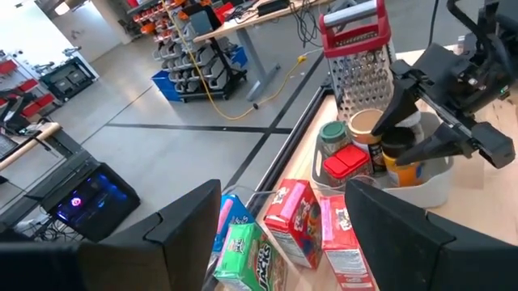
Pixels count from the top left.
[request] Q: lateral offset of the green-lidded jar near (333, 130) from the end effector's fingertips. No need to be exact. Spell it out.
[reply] eleven centimetres to the right
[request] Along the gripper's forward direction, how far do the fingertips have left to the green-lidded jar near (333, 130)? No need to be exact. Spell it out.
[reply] thirty-three centimetres
